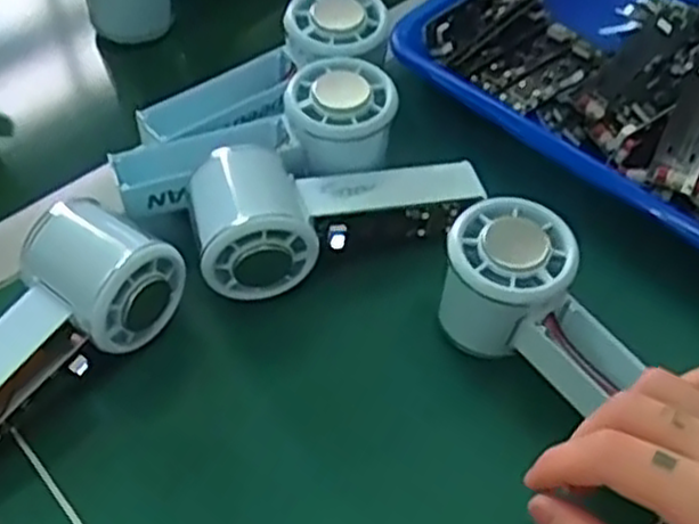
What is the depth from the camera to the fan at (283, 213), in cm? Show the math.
Opposite edges: (190, 195), (486, 195)
True size parallel to the image plane ≈ 15.1 cm
Apparent size = 486 − 190 = 296 px
Focal length ≈ 830 px
Depth = focal length × true size / apparent size = 830 × 15.1 / 296 = 42.3 cm
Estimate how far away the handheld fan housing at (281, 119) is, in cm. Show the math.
Opposite edges: (109, 157), (398, 95)
True size parallel to the image plane ≈ 15.5 cm
Apparent size = √((398 − 109)² + (157 − 95)²) = 296 px
Depth = focal length × true size / apparent size = 830 × 15.5 / 296 = 43.5 cm
